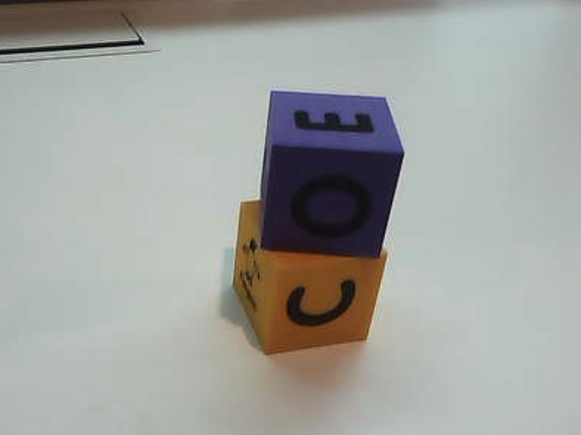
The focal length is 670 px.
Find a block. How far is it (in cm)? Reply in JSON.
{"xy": [332, 165], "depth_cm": 25.8}
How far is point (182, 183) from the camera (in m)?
0.423
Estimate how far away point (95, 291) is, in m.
0.335
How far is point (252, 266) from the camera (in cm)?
30.5
